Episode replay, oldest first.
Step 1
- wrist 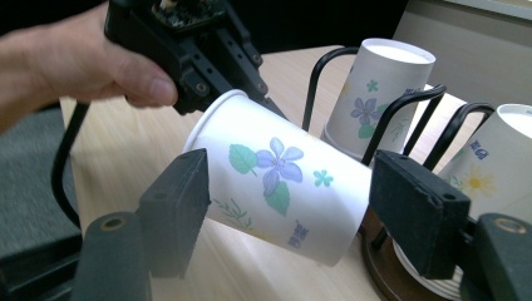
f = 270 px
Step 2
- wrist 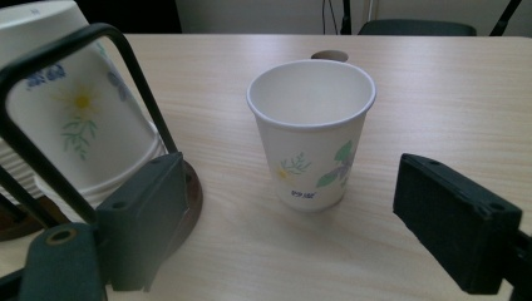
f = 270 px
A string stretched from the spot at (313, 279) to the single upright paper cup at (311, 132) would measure 84 millimetres.
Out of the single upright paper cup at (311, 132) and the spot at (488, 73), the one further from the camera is the spot at (488, 73).
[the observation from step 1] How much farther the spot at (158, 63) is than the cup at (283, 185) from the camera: 28 millimetres.
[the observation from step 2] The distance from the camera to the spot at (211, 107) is 304 millimetres.
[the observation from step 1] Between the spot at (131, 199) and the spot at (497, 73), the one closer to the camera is the spot at (131, 199).
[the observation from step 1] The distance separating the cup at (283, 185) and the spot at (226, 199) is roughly 26 millimetres.
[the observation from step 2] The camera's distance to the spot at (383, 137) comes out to 237 millimetres.
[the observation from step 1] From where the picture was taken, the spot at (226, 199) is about 124 millimetres away.
